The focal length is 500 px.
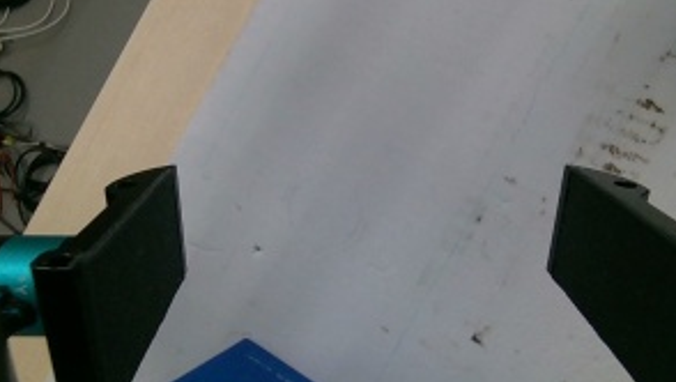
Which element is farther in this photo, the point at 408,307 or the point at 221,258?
the point at 221,258

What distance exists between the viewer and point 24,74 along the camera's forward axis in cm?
111.4

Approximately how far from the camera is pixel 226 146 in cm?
35.1

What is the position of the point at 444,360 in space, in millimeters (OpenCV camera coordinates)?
(68, 107, 320)

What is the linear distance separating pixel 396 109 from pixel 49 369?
324mm

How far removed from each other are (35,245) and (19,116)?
1250 millimetres

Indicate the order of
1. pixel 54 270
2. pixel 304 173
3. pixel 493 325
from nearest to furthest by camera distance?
pixel 54 270
pixel 493 325
pixel 304 173

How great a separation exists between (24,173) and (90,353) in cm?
122.8

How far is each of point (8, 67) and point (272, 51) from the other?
107.2 centimetres

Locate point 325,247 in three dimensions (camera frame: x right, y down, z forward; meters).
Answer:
(-0.009, 0.038, 0.336)

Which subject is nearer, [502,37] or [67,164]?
[502,37]

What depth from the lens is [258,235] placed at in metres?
0.343

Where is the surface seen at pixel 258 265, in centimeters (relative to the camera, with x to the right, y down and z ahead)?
(-5.5, 5.1, 34.2)

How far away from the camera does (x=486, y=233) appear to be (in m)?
0.321

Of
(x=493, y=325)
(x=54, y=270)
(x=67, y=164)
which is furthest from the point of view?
(x=67, y=164)

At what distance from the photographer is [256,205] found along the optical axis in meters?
0.345

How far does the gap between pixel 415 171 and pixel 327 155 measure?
0.060 meters

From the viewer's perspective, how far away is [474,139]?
0.325 m

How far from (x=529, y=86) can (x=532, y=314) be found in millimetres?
144

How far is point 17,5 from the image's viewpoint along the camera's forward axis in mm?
1128

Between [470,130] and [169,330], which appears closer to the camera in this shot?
[470,130]

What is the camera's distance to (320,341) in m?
0.332

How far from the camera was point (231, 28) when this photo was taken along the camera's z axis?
37.8cm
